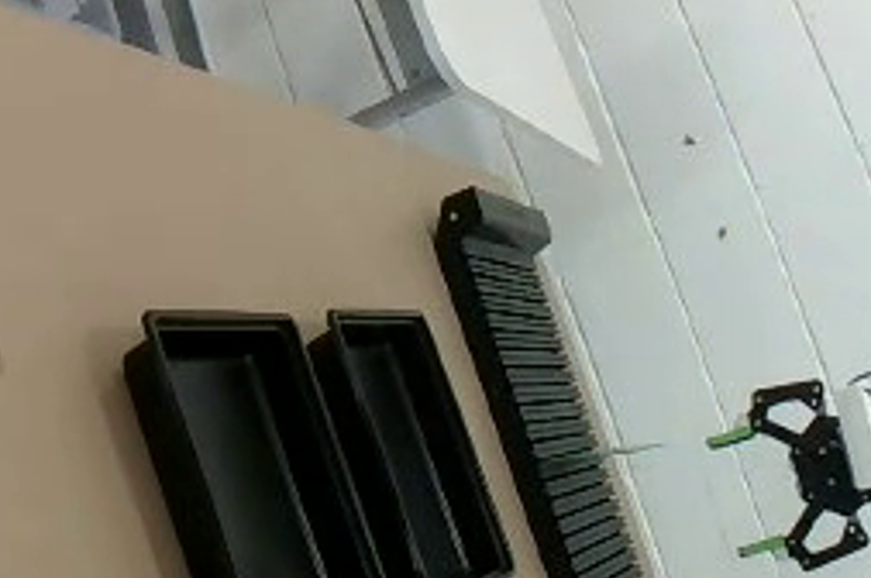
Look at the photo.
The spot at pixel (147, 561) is 0 mm above the work surface.
